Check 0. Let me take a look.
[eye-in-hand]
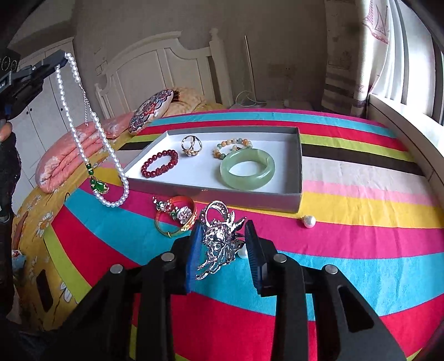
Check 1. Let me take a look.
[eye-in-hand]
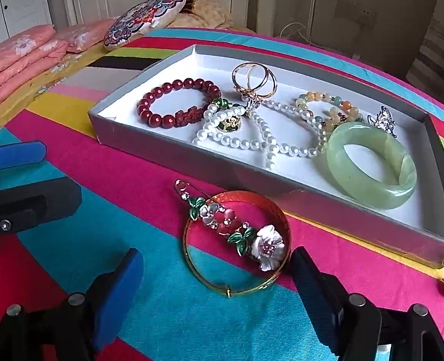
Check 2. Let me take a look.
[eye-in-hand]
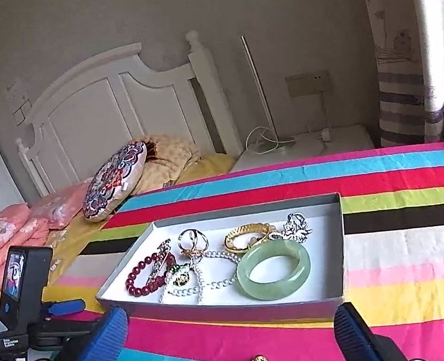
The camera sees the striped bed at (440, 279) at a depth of 202mm.
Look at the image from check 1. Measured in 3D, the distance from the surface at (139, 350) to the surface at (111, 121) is 147mm.
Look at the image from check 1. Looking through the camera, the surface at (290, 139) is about 183mm away.
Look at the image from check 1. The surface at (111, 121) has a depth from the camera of 154mm.
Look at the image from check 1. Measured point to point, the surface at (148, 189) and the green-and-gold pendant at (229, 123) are 82mm apart.
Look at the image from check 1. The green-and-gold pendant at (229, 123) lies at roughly 185mm from the camera.
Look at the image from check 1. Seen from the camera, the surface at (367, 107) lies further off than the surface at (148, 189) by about 62mm.
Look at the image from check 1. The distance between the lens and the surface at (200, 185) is 156mm.
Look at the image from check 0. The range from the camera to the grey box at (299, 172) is 199mm.
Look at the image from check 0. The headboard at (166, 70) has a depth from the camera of 1050mm.
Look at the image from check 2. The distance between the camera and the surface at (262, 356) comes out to 200mm.
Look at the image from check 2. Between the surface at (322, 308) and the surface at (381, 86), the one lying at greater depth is the surface at (381, 86).
